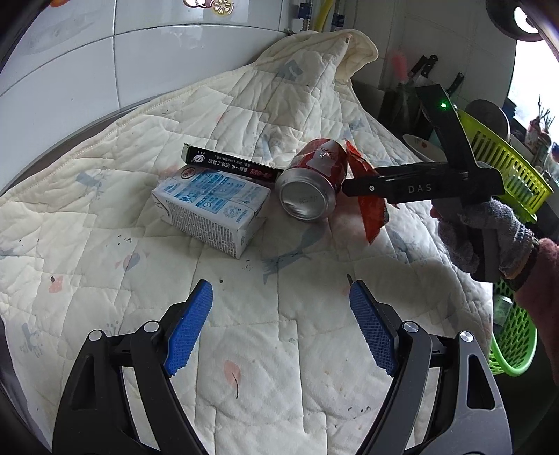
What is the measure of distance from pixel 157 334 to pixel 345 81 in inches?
20.36

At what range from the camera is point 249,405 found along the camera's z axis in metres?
0.110

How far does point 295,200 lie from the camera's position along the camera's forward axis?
21.6 centimetres

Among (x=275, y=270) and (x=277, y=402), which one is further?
(x=275, y=270)

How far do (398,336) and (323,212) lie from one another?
0.517 ft

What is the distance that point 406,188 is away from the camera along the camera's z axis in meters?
0.160

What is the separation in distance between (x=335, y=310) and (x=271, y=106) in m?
0.309

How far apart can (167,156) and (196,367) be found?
0.831ft

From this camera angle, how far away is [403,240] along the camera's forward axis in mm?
236

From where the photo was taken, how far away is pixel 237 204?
18.6 cm

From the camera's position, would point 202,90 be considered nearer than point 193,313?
No

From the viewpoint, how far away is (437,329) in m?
0.156

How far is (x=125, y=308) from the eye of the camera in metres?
0.142

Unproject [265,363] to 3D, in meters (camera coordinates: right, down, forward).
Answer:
(-0.012, 0.100, 0.134)

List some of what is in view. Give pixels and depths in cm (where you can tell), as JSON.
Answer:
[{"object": "green basket", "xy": [514, 340]}, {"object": "plate", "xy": [423, 147], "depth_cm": 50.0}, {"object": "long black box", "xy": [231, 163], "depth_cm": 21.8}, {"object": "red can", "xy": [311, 189], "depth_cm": 20.2}, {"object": "yellow-green basket", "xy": [507, 168]}, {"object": "cream quilt", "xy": [115, 224], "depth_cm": 19.9}]

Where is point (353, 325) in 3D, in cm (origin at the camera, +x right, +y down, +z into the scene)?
(6.1, 8.4, 16.1)

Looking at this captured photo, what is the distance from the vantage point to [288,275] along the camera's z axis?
0.190 metres

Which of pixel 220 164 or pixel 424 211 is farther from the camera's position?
pixel 424 211
